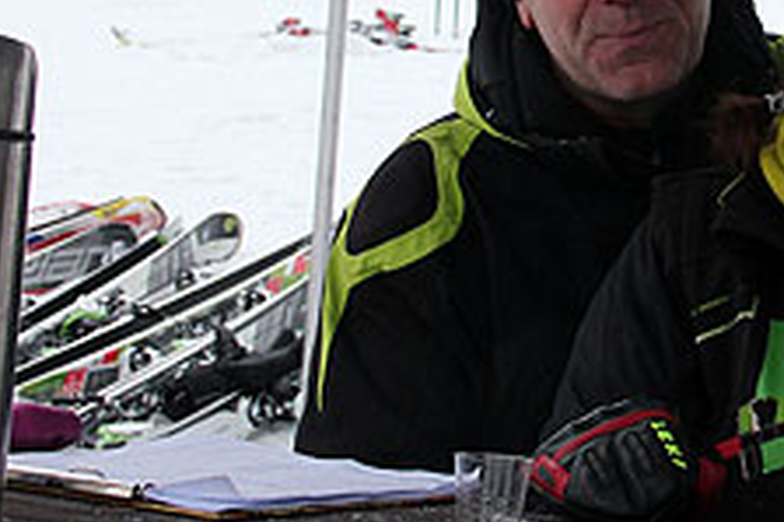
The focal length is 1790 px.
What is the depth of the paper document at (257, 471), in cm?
152.4
